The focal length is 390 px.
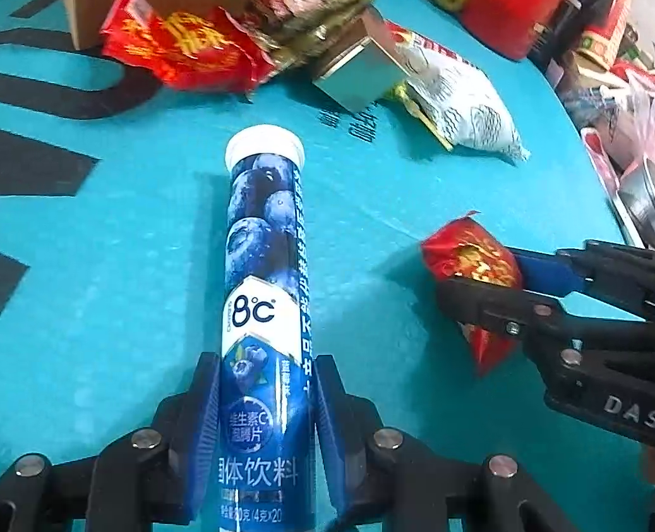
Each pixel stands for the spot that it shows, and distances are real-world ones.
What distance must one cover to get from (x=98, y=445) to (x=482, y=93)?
27.7cm

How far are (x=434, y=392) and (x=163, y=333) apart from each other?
0.109 meters

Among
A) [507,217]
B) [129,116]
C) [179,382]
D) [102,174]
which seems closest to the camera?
[179,382]

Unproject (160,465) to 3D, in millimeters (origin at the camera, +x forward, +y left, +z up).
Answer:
(69, 34, -43)

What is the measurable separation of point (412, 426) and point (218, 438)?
7.6cm

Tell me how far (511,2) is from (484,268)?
0.398 m

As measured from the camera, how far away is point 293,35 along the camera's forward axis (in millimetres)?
187

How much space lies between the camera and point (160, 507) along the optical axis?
0.198ft

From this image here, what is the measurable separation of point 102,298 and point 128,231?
3.0 centimetres

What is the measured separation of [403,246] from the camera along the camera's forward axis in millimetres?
183

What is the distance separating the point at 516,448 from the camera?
152mm

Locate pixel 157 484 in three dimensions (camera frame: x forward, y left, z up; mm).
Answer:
(64, 33, -45)

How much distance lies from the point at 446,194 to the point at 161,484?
0.201 metres

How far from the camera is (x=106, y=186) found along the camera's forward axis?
0.143 meters

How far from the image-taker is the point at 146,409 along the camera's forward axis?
109 millimetres

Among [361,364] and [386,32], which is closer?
[361,364]

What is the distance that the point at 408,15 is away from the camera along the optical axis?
361 mm

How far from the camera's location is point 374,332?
0.509 ft

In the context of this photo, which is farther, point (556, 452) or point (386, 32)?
point (386, 32)

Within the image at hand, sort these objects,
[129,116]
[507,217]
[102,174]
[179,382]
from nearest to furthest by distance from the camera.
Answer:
[179,382], [102,174], [129,116], [507,217]

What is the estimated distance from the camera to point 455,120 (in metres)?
0.207

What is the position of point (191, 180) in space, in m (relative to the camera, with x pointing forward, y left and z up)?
(0.160, 0.059, 0.038)
